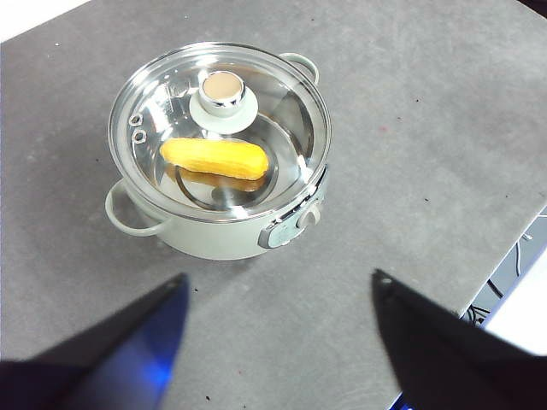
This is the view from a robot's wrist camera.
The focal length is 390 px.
Looking down from my wrist, is the corn at pixel <214, 158> off to my left? Answer yes or no. Yes
Determine whether the pot at pixel <219, 235> is within 150 millimetres of the end-effector fingertips. Answer yes or no. No
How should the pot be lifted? Grip both side handles and keep it level so nothing slides off the top.
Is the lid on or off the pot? On the pot
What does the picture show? A white pot with a glass lid and a yellow corn cob sits on a grey surface, with blurry dark gripper fingers in the foreground.
